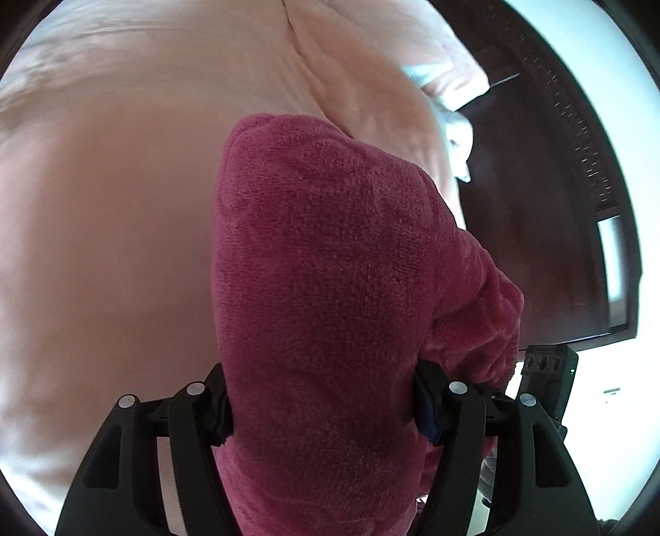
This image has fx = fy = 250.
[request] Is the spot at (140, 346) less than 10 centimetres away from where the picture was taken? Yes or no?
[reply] No.
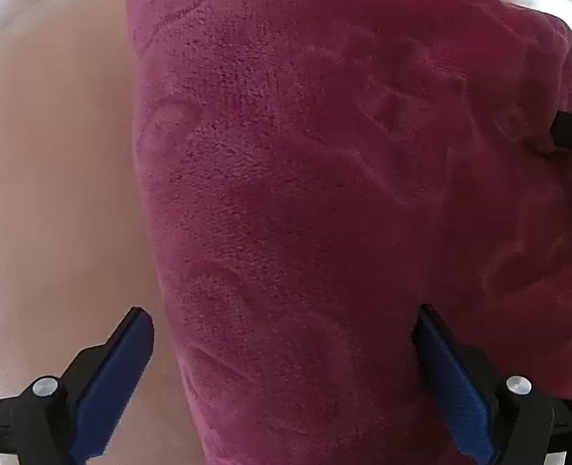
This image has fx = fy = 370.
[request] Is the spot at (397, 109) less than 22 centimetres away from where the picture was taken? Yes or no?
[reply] Yes.
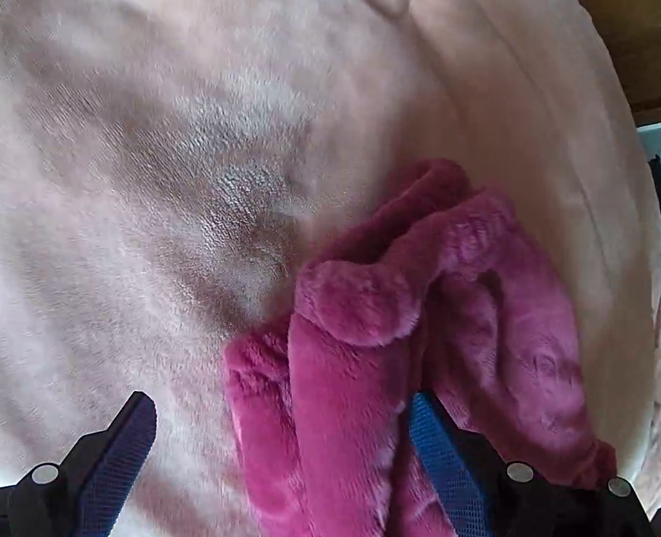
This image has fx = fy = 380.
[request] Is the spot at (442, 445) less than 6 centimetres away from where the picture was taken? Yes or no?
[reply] No.
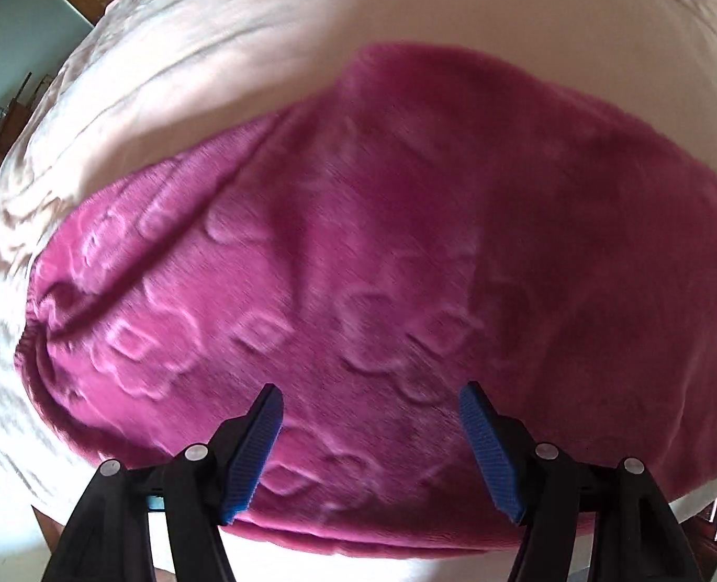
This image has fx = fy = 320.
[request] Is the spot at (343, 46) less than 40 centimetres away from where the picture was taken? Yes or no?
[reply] Yes.
